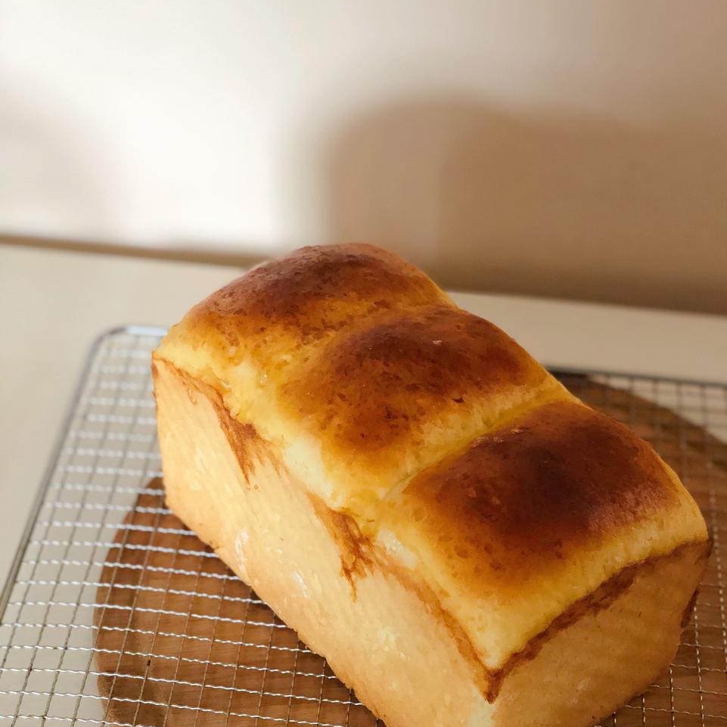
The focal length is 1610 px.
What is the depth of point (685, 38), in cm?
58.7
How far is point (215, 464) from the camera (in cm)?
51.3
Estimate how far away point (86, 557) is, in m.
0.530
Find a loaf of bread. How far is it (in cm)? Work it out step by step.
Pixel: (424, 507)
Edges: (197, 306), (641, 690)
Apparent span = √((641 − 197)² + (690 − 306)²) = 587 px
Actual span ≈ 17.0 cm
Depth = focal length × actual span ÷ apparent span = 1610 × 17.0 ÷ 587 = 46.6 cm
